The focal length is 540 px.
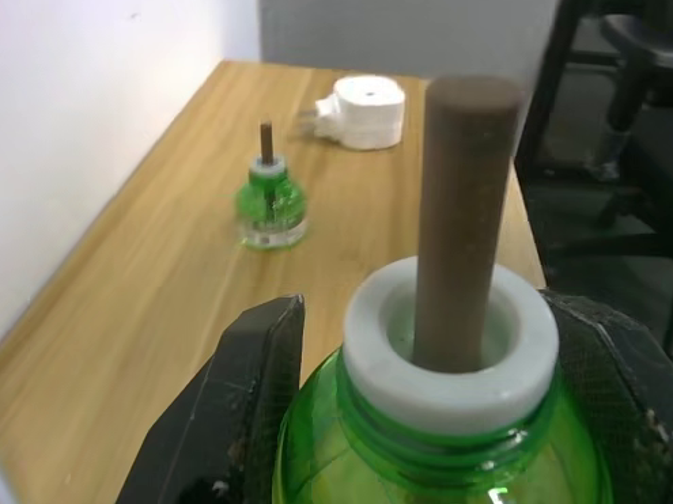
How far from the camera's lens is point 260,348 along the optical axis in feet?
0.239

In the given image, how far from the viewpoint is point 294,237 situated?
1.162ft

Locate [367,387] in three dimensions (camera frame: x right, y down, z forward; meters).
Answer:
(0.004, 0.016, 0.063)

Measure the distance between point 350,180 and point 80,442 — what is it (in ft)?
0.845

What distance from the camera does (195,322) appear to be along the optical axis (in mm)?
300

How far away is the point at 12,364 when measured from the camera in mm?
272

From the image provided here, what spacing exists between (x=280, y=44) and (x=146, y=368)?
579mm

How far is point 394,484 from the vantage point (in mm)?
63

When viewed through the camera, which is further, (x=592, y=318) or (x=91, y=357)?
(x=91, y=357)

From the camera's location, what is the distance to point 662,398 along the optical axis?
0.060 metres

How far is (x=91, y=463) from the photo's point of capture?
0.232 m

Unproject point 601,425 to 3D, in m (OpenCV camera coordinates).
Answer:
(0.034, 0.022, 0.067)

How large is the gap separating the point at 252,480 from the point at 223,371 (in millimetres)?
15

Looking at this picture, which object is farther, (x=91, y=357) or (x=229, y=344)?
(x=91, y=357)

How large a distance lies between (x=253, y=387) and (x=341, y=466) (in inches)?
0.58

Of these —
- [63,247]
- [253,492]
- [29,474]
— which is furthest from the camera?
[63,247]

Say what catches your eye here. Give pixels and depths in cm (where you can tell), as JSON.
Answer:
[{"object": "clear green plastic liquid bottle", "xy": [443, 484]}, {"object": "brown wick rod", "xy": [469, 211], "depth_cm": 5.7}, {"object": "white rounded mosquito repellent heater", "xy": [363, 110], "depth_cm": 42.6}]

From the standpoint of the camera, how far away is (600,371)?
0.068 meters
